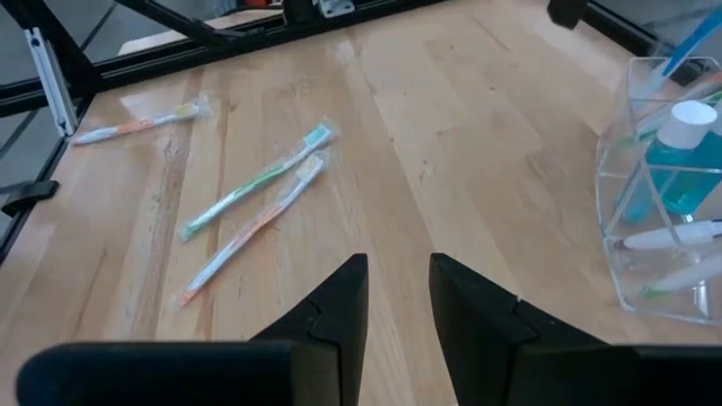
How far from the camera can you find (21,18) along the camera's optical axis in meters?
0.48

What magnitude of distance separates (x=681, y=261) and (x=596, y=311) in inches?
2.27

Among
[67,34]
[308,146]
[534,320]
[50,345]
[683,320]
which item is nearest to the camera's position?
[534,320]

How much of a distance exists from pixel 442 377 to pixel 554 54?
40.5cm

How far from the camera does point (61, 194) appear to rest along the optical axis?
16.57 inches

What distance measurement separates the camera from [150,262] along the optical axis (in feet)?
1.09

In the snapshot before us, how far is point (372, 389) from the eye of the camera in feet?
0.77

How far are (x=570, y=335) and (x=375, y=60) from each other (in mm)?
495

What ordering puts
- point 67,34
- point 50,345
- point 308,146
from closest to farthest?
point 50,345 → point 308,146 → point 67,34

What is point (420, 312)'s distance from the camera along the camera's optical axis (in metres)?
0.26

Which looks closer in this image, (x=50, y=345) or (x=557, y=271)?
(x=557, y=271)

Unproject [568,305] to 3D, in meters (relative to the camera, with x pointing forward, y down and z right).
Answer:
(0.249, 0.068, 0.141)

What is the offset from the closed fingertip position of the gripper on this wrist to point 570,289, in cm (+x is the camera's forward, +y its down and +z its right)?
(14.7, 4.0, 13.5)

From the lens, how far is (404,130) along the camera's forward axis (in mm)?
396

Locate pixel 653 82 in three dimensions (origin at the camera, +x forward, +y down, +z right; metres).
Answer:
(0.273, -0.092, 0.219)

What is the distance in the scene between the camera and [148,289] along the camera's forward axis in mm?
314

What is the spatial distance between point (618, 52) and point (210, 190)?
0.49 m

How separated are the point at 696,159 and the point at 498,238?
0.431ft

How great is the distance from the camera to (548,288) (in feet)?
0.85

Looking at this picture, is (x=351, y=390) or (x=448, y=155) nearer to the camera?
(x=351, y=390)

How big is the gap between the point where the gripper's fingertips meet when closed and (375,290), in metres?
0.18

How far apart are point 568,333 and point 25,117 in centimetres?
77.0

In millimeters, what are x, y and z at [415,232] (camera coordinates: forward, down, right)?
(309, 23, 44)

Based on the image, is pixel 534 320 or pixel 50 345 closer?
pixel 534 320

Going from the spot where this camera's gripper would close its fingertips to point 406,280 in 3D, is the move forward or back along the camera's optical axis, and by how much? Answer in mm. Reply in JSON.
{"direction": "forward", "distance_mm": 172}

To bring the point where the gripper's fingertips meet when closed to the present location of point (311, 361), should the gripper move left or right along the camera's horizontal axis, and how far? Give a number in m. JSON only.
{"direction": "left", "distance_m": 0.016}

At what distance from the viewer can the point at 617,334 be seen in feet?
0.76
